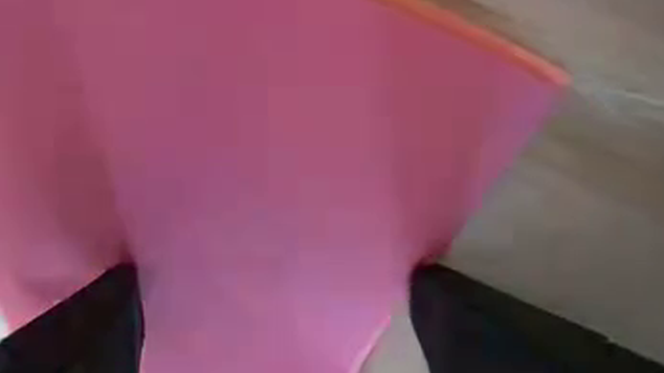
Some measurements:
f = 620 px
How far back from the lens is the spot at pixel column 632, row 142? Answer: Roughly 7.3 cm
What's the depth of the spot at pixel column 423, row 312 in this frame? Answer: Roughly 9.4 cm
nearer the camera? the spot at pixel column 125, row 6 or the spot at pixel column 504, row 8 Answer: The spot at pixel column 504, row 8
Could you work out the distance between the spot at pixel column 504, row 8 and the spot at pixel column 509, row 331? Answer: Roughly 3.9 cm
